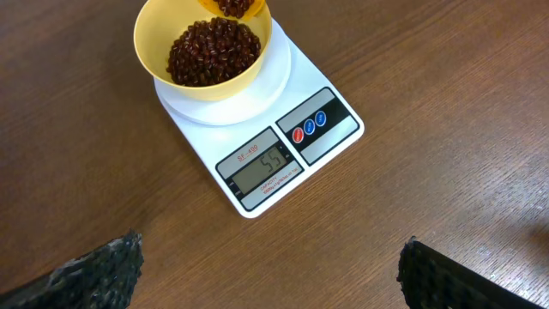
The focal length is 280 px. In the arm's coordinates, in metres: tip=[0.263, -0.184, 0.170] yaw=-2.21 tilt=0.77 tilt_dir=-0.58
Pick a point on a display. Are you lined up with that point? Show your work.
Display: pixel (269, 162)
Where the gripper would land, going straight down: (283, 249)
Offset right in the picture ≈ -0.013 m
Offset up in the picture ≈ 0.080 m
Picture right, in the arm's axes = (cos(yaw), sin(yaw)) = (cos(-2.21), sin(-2.21)) = (-0.597, -0.803)
Picture up, in the arm's axes = (-sin(yaw), cos(yaw)) = (0.803, -0.597)
Move = offset right × picture right + offset up × picture up = -0.013 × (-0.597, -0.803) + 0.080 × (0.803, -0.597) = (0.072, -0.037) m
Goal = tip + move = (0.263, -0.184) + (0.072, -0.037) = (0.335, -0.221) m
Distance to move = √(0.072² + (-0.037)²) = 0.081 m
Lined up (within 0.02 m)? 0.081 ≥ 0.02, so no
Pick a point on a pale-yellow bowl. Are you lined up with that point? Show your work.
Pale-yellow bowl: pixel (166, 16)
Where the gripper would land, going straight down: (283, 249)
Offset right in the picture ≈ -0.110 m
Offset up in the picture ≈ 0.210 m
Picture right, in the arm's axes = (cos(yaw), sin(yaw)) = (cos(-2.21), sin(-2.21)) = (-0.597, -0.803)
Picture up, in the arm's axes = (-sin(yaw), cos(yaw)) = (0.803, -0.597)
Move = offset right × picture right + offset up × picture up = -0.110 × (-0.597, -0.803) + 0.210 × (0.803, -0.597) = (0.234, -0.037) m
Goal = tip + move = (0.263, -0.184) + (0.234, -0.037) = (0.497, -0.221) m
Distance to move = √(0.234² + (-0.037)²) = 0.237 m
Lined up (within 0.02 m)? 0.237 ≥ 0.02, so no
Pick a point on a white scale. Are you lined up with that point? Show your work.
White scale: pixel (266, 136)
Where the gripper would land, going straight down: (283, 249)
Offset right in the picture ≈ -0.017 m
Offset up in the picture ≈ 0.106 m
Picture right, in the arm's axes = (cos(yaw), sin(yaw)) = (cos(-2.21), sin(-2.21)) = (-0.597, -0.803)
Picture up, in the arm's axes = (-sin(yaw), cos(yaw)) = (0.803, -0.597)
Move = offset right × picture right + offset up × picture up = -0.017 × (-0.597, -0.803) + 0.106 × (0.803, -0.597) = (0.095, -0.050) m
Goal = tip + move = (0.263, -0.184) + (0.095, -0.050) = (0.358, -0.234) m
Distance to move = √(0.095² + (-0.050)²) = 0.107 m
Lined up (within 0.02 m)? 0.107 ≥ 0.02, so no
